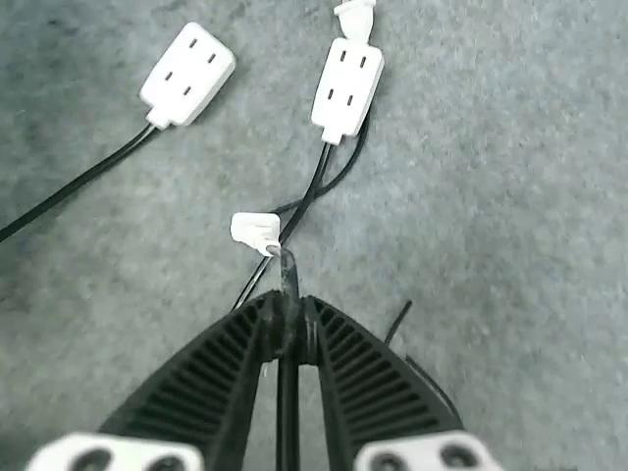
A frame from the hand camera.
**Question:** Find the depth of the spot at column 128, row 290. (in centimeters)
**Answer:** 27.1 centimeters from the camera.

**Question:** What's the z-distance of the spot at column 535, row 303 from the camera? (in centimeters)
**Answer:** About 33.4 centimeters.

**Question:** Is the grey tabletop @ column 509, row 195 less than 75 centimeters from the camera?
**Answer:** yes

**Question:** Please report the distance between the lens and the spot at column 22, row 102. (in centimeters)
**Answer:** About 25.2 centimeters from the camera.

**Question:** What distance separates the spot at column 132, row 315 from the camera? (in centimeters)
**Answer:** That's 27.2 centimeters.

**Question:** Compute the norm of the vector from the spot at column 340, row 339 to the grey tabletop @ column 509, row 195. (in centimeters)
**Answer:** They're about 25.9 centimeters apart.

